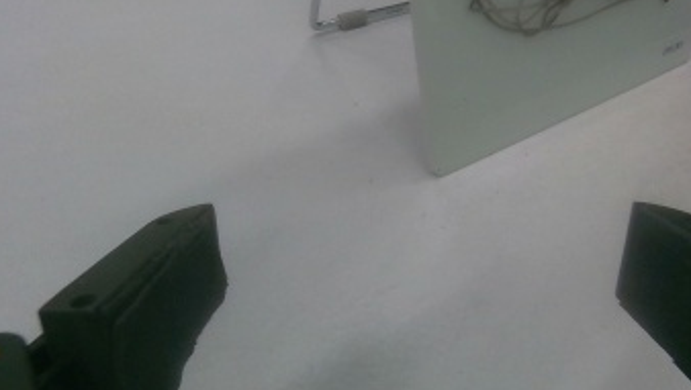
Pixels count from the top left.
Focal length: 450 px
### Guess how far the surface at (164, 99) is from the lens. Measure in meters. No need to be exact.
The depth is 0.24 m.

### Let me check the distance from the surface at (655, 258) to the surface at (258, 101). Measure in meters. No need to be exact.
Looks like 0.20 m.

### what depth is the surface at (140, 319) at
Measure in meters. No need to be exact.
Somewhere near 0.07 m.

